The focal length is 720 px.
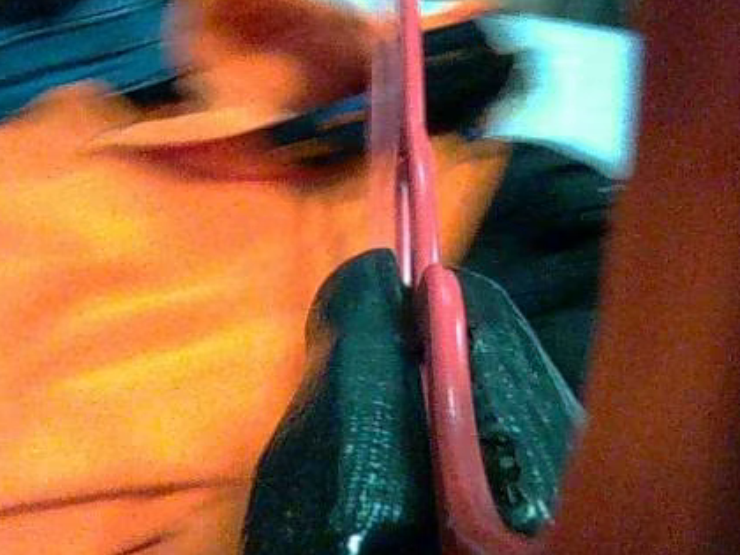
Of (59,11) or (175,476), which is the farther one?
(59,11)

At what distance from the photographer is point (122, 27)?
1.147ft

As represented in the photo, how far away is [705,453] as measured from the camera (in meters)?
0.052

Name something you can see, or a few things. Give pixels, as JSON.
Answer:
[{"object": "thin red hanger", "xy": [406, 108]}]

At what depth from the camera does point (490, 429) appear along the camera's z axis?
0.204ft

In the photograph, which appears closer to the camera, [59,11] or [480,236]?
[480,236]

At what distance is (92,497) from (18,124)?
0.524ft

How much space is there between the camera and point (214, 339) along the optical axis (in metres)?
0.211

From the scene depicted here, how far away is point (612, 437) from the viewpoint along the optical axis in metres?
0.057

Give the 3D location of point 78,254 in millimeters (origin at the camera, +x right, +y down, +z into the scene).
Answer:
(-90, -7, 217)

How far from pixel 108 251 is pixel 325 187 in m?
0.085

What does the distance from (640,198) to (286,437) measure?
0.036 meters

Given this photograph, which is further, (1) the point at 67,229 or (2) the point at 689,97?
(1) the point at 67,229

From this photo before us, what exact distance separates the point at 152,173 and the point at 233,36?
0.281 feet

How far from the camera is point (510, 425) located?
62 millimetres

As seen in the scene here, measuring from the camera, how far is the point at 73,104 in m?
0.281

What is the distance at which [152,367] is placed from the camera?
20.1 cm

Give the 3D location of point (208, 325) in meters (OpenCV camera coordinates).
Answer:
(-0.049, 0.014, 0.213)
